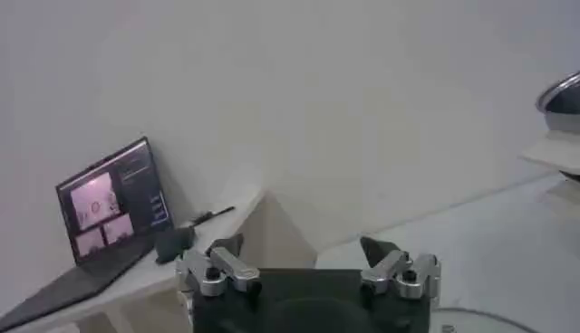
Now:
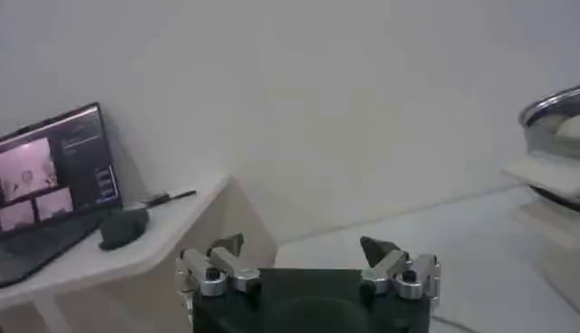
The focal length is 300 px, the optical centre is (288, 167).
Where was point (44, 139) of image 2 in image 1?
[107, 174]
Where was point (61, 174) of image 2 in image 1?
[121, 202]
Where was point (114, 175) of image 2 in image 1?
[164, 199]
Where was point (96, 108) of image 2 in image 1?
[145, 141]
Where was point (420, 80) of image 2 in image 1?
[439, 75]
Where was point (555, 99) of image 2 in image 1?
[576, 78]
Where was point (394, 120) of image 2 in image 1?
[418, 119]
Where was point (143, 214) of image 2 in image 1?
[190, 231]
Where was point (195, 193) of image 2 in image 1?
[233, 208]
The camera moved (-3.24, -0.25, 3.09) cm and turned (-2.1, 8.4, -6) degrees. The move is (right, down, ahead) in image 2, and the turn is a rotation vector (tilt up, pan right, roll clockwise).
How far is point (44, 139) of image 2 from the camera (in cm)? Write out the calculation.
In image 1: (107, 174)
Lens distortion: small
With the camera's turn undone = (107, 174) rotated by (2.1, -8.4, 6) degrees = (41, 140)
Shift in x = 41 − 44 = -3 px, too small to triangulate
Depth ≈ 67.5 cm
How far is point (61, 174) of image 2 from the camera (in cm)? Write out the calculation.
In image 1: (121, 202)
Lens distortion: small
With the camera's turn undone = (121, 202) rotated by (2.1, -8.4, 6) degrees = (56, 172)
Shift in x = 56 − 61 = -5 px, too small to triangulate
Depth ≈ 66.9 cm
